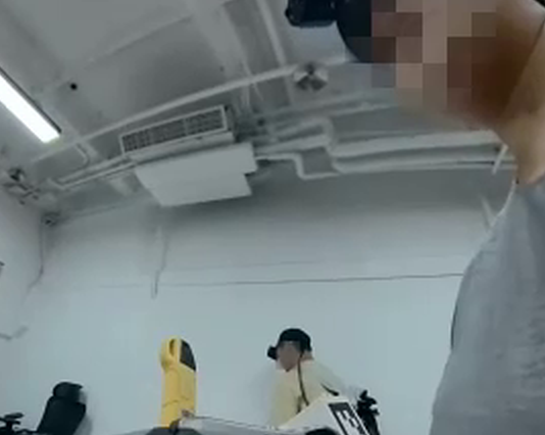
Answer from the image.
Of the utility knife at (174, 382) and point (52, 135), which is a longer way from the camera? Point (52, 135)
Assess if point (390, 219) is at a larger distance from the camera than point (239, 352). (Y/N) Y
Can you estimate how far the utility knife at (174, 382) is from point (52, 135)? 220 cm
